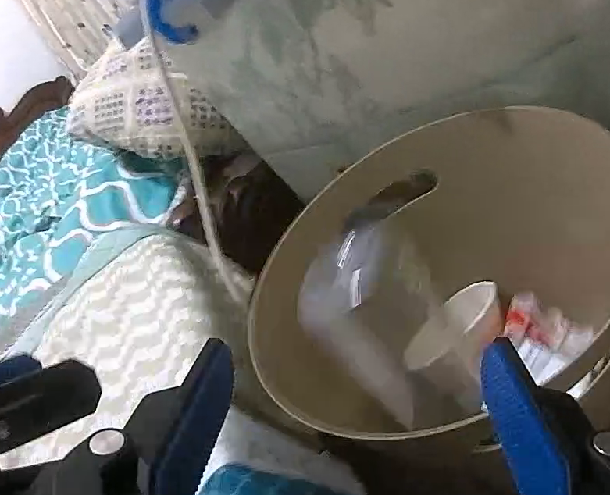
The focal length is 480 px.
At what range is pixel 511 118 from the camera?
0.258m

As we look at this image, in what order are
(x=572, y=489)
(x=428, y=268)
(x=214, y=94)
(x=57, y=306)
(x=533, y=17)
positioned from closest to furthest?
(x=572, y=489) → (x=533, y=17) → (x=428, y=268) → (x=214, y=94) → (x=57, y=306)

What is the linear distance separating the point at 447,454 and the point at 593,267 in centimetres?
15.7

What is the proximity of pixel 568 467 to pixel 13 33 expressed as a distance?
2.694 metres

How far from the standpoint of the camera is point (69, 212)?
72.2cm

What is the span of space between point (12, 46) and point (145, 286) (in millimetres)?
2353

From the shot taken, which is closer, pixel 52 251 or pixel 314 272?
pixel 314 272

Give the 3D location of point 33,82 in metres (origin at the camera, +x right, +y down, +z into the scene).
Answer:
(-1.403, -0.818, 2.079)

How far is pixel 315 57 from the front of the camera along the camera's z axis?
32.3 centimetres

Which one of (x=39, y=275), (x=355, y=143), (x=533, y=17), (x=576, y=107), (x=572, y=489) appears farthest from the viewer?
(x=39, y=275)

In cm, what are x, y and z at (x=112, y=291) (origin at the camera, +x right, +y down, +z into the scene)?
(-17.3, 4.0, 40.7)

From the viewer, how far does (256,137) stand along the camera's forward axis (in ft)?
1.526

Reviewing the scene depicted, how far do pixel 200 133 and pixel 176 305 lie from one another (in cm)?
27.1

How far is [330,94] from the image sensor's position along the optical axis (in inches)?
13.71

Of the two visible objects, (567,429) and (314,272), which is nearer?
(567,429)

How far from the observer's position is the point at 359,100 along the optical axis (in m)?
0.336

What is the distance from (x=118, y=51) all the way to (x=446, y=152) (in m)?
0.484

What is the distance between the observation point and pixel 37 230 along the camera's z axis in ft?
3.694

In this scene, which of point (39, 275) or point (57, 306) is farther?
point (39, 275)

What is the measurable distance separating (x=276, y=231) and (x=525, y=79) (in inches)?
15.14

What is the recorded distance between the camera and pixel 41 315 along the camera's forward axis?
1.710 feet

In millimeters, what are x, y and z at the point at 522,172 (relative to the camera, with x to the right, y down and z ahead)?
(131, -46, 269)

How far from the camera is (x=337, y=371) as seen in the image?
28.6 centimetres
